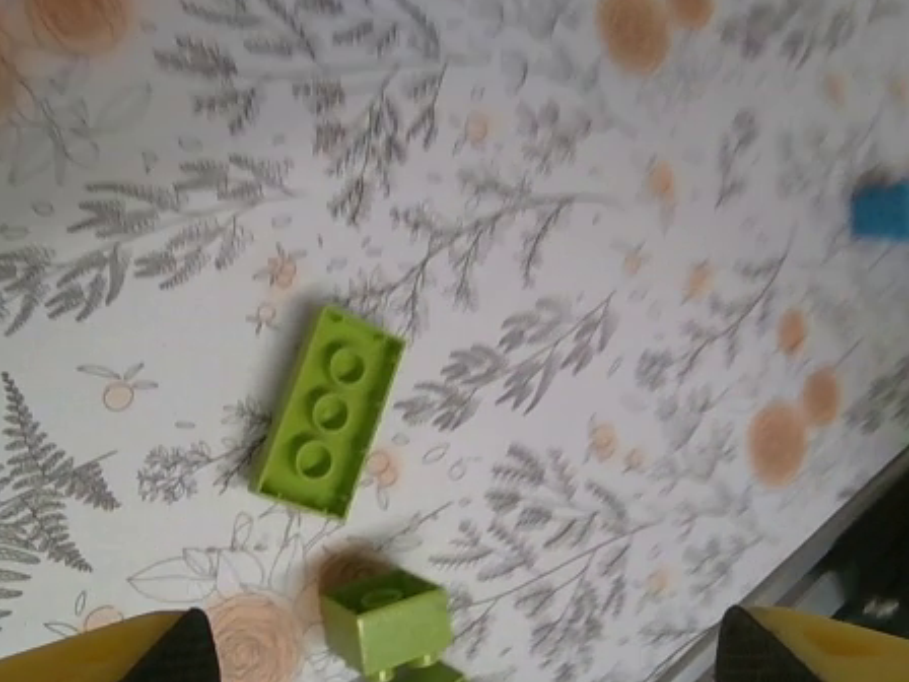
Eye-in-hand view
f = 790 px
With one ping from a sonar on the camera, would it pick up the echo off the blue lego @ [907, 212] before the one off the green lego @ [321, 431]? no
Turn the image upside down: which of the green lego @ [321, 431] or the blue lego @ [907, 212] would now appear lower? the blue lego
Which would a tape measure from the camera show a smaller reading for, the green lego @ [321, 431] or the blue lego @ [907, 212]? the green lego
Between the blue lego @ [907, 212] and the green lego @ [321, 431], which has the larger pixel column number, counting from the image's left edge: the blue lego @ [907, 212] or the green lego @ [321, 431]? the blue lego
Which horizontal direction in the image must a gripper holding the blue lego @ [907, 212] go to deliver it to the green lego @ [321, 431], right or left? left
